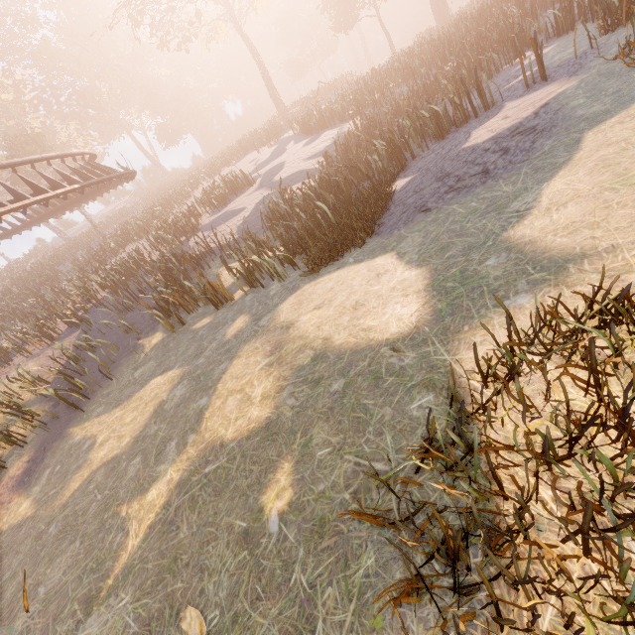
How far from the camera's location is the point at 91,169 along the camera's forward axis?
53.6 feet

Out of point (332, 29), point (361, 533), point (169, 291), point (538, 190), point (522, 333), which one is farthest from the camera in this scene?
point (332, 29)

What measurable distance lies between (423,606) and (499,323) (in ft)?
7.66

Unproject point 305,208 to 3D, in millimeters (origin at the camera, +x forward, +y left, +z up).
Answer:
(12164, 475, 4162)

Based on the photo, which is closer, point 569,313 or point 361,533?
point 361,533

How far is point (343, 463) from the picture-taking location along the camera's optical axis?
2.88 metres

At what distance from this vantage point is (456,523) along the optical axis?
204cm

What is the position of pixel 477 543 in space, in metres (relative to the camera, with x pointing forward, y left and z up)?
(1.90, -0.96, -1.35)

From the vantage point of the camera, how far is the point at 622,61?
249 inches

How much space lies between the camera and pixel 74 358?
11.7 m

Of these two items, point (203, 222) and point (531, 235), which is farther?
point (203, 222)

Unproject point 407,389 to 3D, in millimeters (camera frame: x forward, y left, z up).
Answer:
(3115, -881, -706)

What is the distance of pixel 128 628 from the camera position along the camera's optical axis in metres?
2.87

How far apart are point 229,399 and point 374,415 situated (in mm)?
2811

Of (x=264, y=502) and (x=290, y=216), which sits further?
(x=290, y=216)

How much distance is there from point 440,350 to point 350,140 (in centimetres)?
1552

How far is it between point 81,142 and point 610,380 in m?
65.9

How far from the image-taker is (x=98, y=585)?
11.6 feet

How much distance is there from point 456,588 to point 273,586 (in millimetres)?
1386

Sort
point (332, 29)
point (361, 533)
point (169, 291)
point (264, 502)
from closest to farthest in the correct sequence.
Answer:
point (361, 533) < point (264, 502) < point (169, 291) < point (332, 29)

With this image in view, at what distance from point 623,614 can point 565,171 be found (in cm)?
510

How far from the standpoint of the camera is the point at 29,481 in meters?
7.60

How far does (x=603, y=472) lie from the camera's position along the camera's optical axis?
5.96 feet
